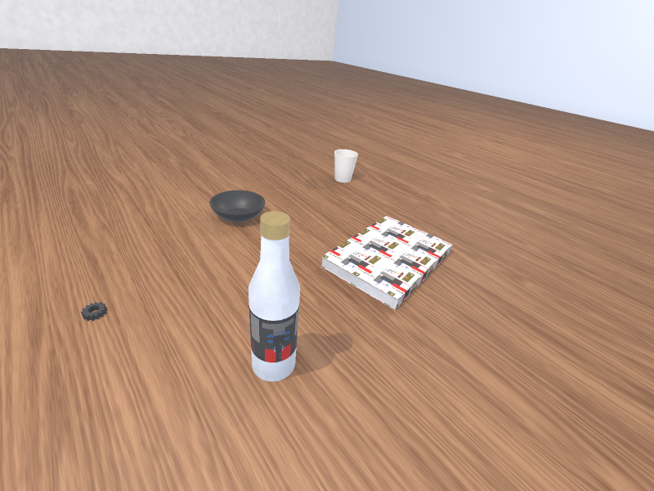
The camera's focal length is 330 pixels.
- Distance between the bottle at (274, 302) and the bowl at (237, 205) please
1: 26.0 cm 2: 13.3 cm 3: 50.8 cm
- 3: 50.8 cm
- Please give distance of the spot at pixel (409, 355) from the gear at (94, 315).
1: 26.9 cm 2: 83.5 cm 3: 147.1 cm 4: 47.4 cm
- 4: 47.4 cm
- Please determine how far apart the spot at pixel (242, 220) and the cup at (344, 164) are.
1: 38.7 cm 2: 20.9 cm
- 1: 38.7 cm
- Need depth of the gear at (94, 315) from the camera.
1: 27.8 cm 2: 15.8 cm 3: 86.2 cm 4: 49.0 cm
- 4: 49.0 cm
